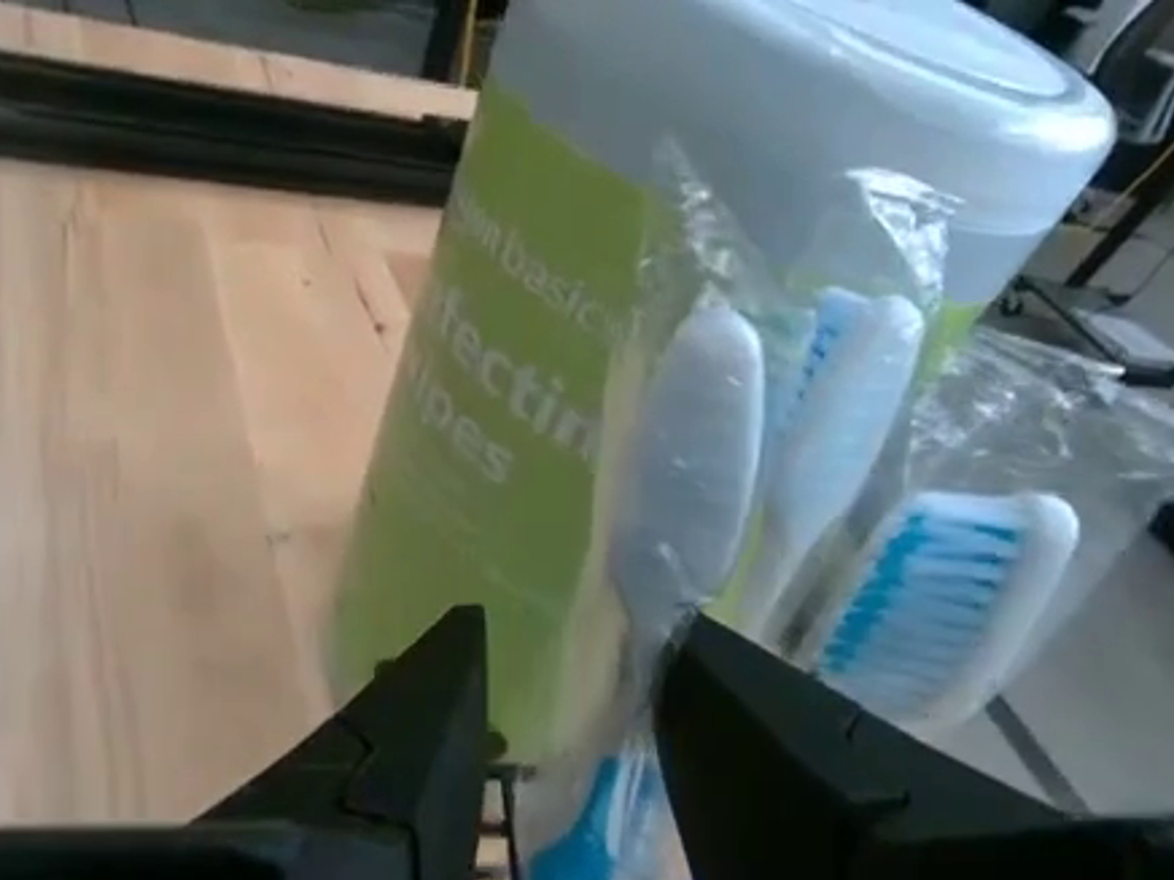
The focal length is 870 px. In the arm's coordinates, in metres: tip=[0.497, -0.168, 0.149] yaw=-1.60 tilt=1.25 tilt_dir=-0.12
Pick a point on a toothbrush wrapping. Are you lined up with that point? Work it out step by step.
Toothbrush wrapping: pixel (626, 722)
Going straight down, the gripper lands at: (582, 634)
Offset right in the picture: about 0.006 m
Offset up in the picture: about -0.009 m
Picture right, in the arm's axes = (cos(yaw), sin(yaw)) = (cos(-1.60), sin(-1.60)) = (-0.029, -1.000)
Picture up, in the arm's axes = (-sin(yaw), cos(yaw)) = (1.000, -0.029)
Move = offset right * picture right + offset up * picture up = 0.006 * (-0.029, -1.000) + (-0.009) * (1.000, -0.029) = (-0.009, -0.006) m
New position = tip + move = (0.497, -0.168) + (-0.009, -0.006) = (0.488, -0.174) m
Distance to move = sqrt((-0.009)^2 + (-0.006)^2) = 0.011 m
Lined up (within 0.02 m)? 0.011 < 0.02, so yes
